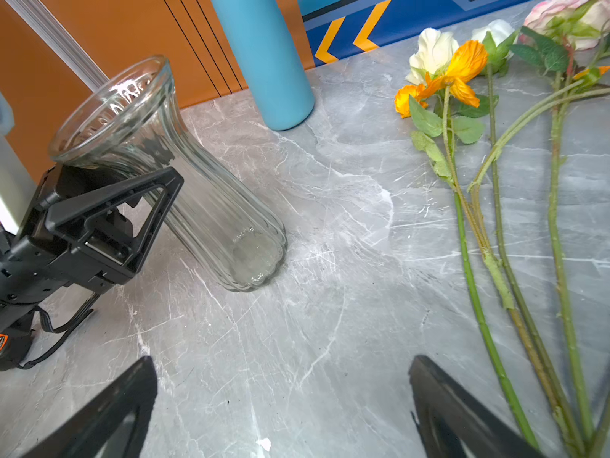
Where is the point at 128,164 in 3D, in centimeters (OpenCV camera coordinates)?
(-12.7, -4.3, 17.2)

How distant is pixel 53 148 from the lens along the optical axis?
160 mm

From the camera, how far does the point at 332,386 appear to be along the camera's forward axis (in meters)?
0.230

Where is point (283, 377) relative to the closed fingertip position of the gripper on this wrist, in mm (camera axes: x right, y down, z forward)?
(-12, 83, 150)

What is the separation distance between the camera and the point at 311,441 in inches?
8.44

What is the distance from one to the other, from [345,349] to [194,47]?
2.244 ft

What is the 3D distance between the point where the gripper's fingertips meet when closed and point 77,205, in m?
0.156

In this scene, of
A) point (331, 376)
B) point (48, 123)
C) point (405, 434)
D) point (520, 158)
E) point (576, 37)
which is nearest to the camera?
point (405, 434)

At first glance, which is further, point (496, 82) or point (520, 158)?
point (496, 82)

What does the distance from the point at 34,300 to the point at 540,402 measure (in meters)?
0.364

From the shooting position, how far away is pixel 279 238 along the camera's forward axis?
296 millimetres

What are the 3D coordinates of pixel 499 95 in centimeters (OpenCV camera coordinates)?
(23.6, -15.4, 33.3)

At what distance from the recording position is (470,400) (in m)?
0.075

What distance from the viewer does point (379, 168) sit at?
13.25 inches

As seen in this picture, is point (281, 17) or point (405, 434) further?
point (281, 17)

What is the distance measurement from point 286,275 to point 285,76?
0.280 m

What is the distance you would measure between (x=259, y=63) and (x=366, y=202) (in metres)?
0.243

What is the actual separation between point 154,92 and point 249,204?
0.414 ft

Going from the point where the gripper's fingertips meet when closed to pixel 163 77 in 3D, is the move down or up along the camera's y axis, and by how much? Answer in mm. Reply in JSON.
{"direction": "up", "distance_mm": 140}

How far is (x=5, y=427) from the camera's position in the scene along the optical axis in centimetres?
32.1

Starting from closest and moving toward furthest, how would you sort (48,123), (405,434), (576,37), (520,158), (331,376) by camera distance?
(405,434) → (331,376) → (520,158) → (576,37) → (48,123)

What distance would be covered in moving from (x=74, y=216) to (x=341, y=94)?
42.9 cm

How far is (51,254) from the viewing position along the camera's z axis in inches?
6.05

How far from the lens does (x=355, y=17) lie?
49.3 cm

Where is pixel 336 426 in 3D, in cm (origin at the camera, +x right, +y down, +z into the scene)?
(2.4, 14.9, 21.5)

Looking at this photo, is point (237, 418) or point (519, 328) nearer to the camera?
point (519, 328)

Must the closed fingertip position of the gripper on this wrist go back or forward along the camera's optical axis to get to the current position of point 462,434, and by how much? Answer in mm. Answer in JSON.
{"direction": "back", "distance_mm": 21}
